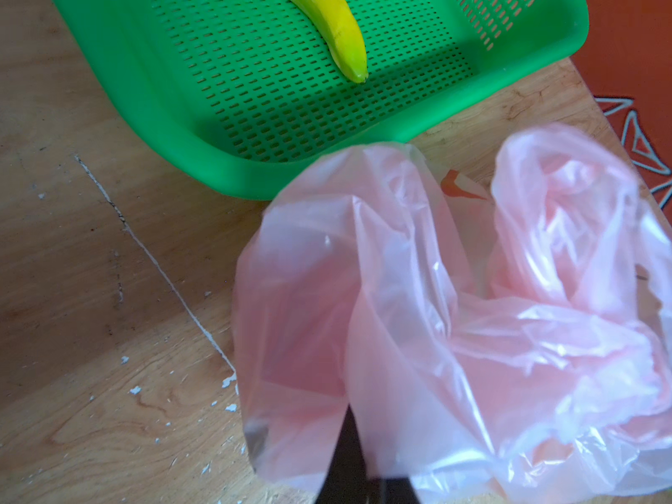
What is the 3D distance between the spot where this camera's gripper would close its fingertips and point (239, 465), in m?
0.136

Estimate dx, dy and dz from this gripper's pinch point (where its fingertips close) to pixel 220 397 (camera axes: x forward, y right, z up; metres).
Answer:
(0.094, -0.082, -0.039)

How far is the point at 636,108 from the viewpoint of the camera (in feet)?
1.277

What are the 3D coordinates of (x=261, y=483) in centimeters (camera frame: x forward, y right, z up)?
(18.6, -4.6, -13.6)

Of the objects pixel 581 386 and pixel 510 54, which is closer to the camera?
pixel 581 386

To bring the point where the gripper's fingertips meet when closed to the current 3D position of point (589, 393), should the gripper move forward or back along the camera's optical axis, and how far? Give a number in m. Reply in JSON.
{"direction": "back", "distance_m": 0.026}

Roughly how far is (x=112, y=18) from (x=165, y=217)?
0.351 feet

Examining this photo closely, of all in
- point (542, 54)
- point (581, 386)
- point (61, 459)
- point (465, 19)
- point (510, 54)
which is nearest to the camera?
point (581, 386)

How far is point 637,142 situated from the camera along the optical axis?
40.4 cm

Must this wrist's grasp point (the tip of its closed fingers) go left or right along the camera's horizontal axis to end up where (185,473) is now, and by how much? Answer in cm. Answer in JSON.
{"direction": "left", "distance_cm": 9.7}

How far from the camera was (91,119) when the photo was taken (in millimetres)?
204

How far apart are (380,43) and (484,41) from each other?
0.126 metres

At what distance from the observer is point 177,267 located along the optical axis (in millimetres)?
199

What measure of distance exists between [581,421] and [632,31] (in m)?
0.577

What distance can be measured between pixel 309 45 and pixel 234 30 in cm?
6.2

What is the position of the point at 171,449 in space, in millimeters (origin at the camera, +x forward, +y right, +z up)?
(179, -96, -109)

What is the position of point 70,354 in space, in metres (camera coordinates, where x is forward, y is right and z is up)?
(0.177, -0.150, -0.054)

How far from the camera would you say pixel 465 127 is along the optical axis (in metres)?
0.291

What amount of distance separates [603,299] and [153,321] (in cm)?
22.3

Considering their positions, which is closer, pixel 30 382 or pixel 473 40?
pixel 30 382

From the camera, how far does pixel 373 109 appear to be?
258 millimetres

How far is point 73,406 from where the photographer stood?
0.569 feet

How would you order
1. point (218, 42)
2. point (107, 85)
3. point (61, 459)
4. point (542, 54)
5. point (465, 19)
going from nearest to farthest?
point (107, 85)
point (61, 459)
point (542, 54)
point (218, 42)
point (465, 19)

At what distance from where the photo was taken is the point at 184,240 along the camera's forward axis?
203mm

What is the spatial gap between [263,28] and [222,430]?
291 mm

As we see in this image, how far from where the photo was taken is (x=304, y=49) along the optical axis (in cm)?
25.4

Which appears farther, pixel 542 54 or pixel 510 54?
pixel 510 54
